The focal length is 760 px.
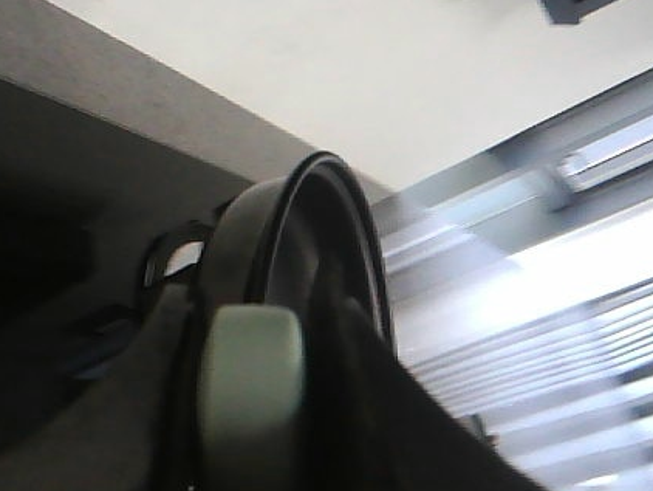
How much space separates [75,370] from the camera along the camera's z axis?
430mm

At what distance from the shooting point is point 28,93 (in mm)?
500

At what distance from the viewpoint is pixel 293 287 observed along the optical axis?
22.7cm

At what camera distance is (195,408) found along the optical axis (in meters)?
0.096

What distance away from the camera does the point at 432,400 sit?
0.092 metres

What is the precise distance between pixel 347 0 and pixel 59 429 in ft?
2.108

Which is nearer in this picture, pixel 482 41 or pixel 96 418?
pixel 96 418

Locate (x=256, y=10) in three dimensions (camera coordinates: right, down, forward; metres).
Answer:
(-0.061, -0.207, 0.650)

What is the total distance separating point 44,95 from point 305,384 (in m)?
0.469

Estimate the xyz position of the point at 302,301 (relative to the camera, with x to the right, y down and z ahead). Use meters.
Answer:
(-0.007, 0.017, 0.233)

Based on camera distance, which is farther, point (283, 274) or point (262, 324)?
point (283, 274)

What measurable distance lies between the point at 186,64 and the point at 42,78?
0.196 m

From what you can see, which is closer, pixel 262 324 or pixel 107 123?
pixel 262 324

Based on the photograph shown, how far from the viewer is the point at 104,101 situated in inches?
22.74

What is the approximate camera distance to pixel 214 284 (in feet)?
0.511

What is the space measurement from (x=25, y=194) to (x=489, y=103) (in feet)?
2.140

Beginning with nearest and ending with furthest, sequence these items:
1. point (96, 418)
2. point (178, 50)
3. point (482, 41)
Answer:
point (96, 418)
point (178, 50)
point (482, 41)

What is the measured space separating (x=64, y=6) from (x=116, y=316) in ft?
0.858

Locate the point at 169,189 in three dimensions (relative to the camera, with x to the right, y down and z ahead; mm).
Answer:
(-127, -45, 605)

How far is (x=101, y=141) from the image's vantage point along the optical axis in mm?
551

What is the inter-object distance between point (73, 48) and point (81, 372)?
0.270 meters

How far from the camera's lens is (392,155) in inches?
40.32

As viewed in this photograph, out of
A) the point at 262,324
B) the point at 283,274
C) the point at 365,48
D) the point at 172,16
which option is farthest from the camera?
the point at 365,48
